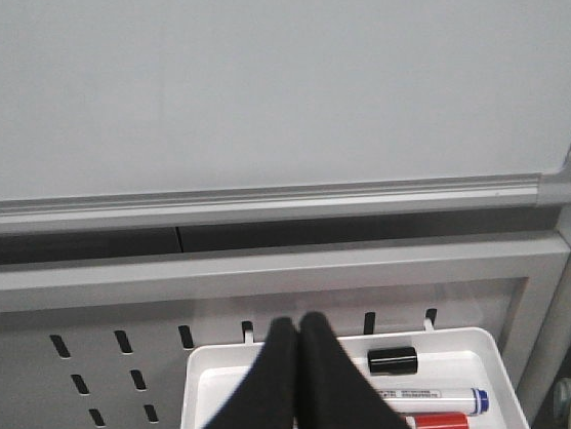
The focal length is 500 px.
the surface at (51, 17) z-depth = 20.2 centimeters
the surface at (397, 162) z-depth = 24.8 centimeters
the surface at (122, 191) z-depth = 25.6 centimeters
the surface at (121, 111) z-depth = 22.8 centimeters
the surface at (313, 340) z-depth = 9.8 centimeters
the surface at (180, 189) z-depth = 25.4 centimeters
